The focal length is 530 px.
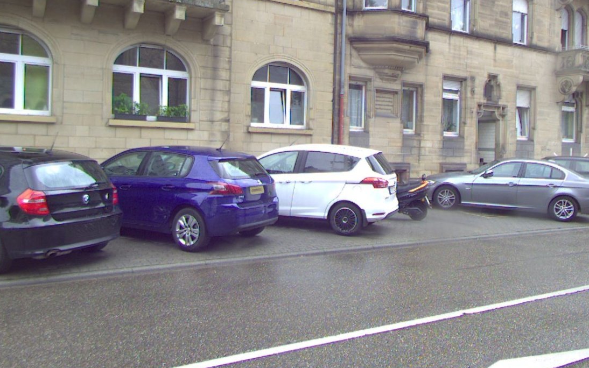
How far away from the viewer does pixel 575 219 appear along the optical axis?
1271cm

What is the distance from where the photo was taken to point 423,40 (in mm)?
16934

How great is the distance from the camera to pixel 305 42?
1593 cm

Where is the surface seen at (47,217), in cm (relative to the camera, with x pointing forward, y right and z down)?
(645, -297, 38)

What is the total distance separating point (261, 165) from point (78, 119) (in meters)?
6.12

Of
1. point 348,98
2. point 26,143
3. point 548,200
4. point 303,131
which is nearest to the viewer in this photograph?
point 26,143

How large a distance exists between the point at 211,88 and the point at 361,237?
21.8 ft

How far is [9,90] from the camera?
11804 mm

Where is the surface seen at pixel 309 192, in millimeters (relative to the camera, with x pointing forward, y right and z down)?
(9856, 278, 148)

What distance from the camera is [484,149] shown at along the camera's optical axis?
21.6 m

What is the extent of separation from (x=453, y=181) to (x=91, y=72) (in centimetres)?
925

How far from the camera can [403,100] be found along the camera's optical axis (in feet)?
63.0

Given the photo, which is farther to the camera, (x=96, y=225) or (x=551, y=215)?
(x=551, y=215)

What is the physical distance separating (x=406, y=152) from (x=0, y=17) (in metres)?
12.7

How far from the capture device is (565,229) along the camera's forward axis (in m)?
11.1

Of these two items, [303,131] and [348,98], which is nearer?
[303,131]

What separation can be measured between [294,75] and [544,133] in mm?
12189

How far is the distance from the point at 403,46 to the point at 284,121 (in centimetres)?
464

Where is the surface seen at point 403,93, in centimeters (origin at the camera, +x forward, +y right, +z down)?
(1922, 400, -320)

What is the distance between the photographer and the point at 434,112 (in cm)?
1893

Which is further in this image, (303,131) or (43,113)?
(303,131)

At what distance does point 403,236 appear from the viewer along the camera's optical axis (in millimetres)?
9534

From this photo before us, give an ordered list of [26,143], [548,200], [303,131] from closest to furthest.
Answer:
[26,143] → [548,200] → [303,131]
